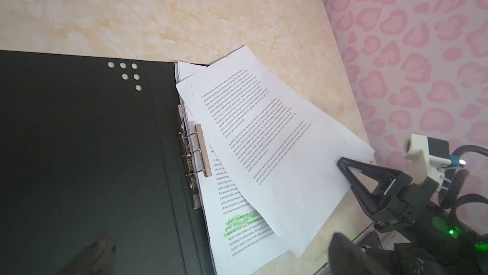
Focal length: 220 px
If x runs from the photo's left edge rightward, is the page located at [278, 141]'s x minus the black folder located at [45, 148]'s x positive?
Yes
Which way should I push the black folder located at [45, 148] to get it farther from the page located at [278, 141]: right or left, from the camera's view?
Left
